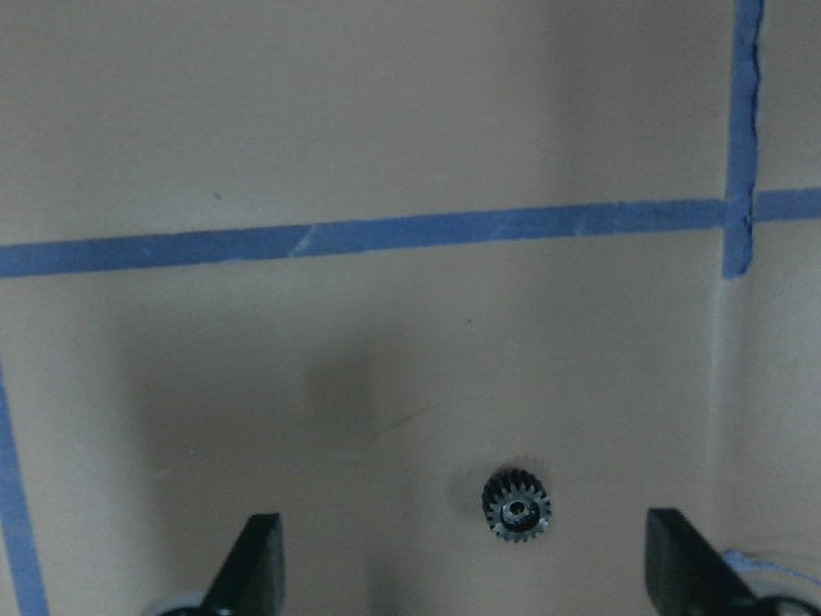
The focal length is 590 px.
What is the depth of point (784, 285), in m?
0.196
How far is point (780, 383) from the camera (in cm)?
20.3
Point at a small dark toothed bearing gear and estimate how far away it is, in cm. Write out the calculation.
Position in the image: (515, 497)
Opposite edges: (502, 471), (529, 538)
Span in the image = sqrt((529 - 502)**2 + (538 - 471)**2) = 72 px
Real span ~ 2.4 cm
Depth = focal length * real span / span in the image = 590 * 2.4 / 72 = 19.7 cm
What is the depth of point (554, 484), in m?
0.206
